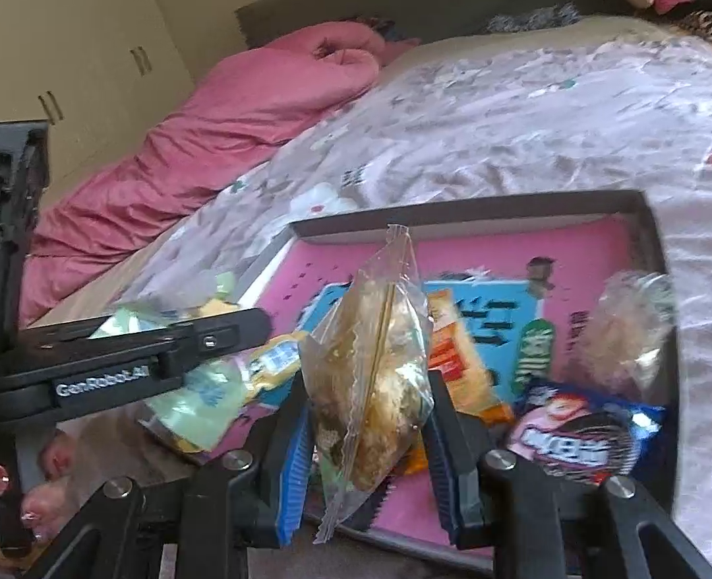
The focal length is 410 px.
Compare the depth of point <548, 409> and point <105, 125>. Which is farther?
Point <105, 125>.
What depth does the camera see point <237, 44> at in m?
Approximately 2.28m.
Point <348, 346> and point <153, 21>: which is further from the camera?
Point <153, 21>.
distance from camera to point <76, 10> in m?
Approximately 1.69m.
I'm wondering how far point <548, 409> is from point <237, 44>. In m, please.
Approximately 2.85m.
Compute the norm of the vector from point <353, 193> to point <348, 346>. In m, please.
Approximately 0.37m.
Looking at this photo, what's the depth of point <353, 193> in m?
Approximately 0.45m.
